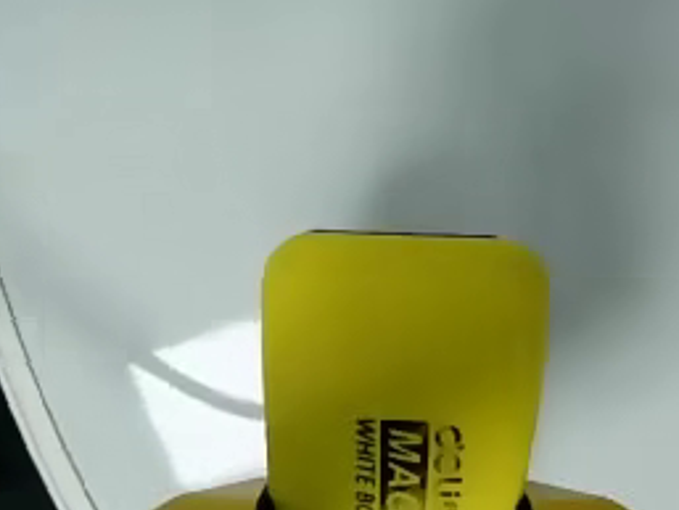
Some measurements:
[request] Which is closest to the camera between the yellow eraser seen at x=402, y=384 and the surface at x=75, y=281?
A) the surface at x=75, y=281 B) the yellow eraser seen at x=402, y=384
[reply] B)
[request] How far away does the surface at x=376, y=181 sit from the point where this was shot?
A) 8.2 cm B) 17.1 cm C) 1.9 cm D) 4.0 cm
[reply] B)
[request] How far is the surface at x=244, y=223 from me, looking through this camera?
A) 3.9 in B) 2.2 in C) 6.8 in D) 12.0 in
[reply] C)
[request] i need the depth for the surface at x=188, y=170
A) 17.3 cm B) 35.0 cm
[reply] A)
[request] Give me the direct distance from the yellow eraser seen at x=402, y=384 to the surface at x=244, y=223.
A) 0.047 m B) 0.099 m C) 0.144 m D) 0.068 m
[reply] B)
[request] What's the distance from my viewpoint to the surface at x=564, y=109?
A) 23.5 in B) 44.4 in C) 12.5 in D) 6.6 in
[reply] D)
